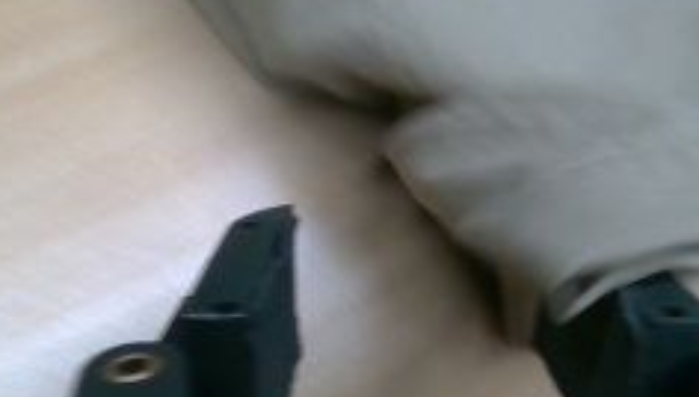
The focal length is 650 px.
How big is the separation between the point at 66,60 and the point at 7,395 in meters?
0.09

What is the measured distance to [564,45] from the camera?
179mm

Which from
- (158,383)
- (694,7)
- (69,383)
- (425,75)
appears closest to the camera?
(158,383)

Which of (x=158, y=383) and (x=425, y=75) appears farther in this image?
(x=425, y=75)

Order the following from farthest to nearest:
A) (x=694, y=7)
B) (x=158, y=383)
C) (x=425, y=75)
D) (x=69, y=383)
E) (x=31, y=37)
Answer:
(x=694, y=7) > (x=31, y=37) > (x=425, y=75) > (x=69, y=383) > (x=158, y=383)

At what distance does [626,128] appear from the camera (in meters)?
0.13

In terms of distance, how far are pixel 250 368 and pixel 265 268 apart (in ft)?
0.05

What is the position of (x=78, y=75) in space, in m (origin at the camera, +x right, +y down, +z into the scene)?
(-0.072, -0.033, 0.173)

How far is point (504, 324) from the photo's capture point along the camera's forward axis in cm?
14.8

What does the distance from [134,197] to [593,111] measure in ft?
0.35

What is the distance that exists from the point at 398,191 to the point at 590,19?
8.0 centimetres

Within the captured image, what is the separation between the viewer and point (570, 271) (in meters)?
0.09

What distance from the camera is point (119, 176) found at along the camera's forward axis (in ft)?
0.52

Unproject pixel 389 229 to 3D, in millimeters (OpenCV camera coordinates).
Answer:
(10, 8, 160)

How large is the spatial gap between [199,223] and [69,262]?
0.099 feet

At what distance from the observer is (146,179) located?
0.16 m

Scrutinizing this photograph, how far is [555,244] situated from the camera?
96 millimetres

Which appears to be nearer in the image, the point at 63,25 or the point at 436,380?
the point at 436,380

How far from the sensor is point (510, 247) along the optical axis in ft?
0.35

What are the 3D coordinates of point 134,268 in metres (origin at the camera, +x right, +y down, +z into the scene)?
(-0.049, 0.016, 0.147)

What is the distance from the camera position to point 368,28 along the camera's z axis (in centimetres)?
16.3

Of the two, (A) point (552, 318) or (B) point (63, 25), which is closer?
(A) point (552, 318)

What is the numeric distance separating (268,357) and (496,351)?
0.08m
